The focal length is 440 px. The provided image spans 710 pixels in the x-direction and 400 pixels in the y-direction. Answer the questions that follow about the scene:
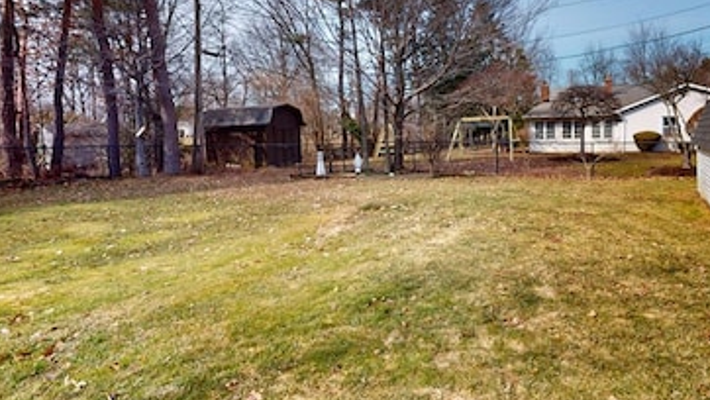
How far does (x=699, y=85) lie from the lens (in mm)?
20714

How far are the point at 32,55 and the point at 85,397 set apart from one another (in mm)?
17042

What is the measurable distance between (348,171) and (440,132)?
21.6 ft

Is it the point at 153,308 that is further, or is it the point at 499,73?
the point at 499,73

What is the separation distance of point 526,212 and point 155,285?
520 centimetres

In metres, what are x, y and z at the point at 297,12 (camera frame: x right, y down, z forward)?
(-1.80, -6.70, 15.80)

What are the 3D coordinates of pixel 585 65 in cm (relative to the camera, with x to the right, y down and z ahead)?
(1977, -1146, 3299)

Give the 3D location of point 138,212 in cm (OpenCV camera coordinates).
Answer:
(-378, 14, 941)

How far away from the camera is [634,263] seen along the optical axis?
4.31 metres

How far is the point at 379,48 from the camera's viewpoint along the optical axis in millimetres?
14571

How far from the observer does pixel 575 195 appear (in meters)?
8.73

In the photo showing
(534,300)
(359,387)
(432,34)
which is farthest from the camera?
(432,34)

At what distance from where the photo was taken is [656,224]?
5.93 metres

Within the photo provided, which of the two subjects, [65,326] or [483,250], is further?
[483,250]

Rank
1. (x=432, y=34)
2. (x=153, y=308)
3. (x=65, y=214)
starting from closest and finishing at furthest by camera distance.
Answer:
1. (x=153, y=308)
2. (x=65, y=214)
3. (x=432, y=34)

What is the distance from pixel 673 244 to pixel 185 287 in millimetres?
5633

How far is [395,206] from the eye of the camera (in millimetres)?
8341

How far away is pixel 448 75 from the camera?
14.5 metres

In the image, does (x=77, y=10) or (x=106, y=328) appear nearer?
(x=106, y=328)

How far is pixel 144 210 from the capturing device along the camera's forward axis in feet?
31.5

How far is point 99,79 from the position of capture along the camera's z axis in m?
16.9

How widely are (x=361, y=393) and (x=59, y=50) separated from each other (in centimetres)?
1691

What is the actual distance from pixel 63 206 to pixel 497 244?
9.10 meters
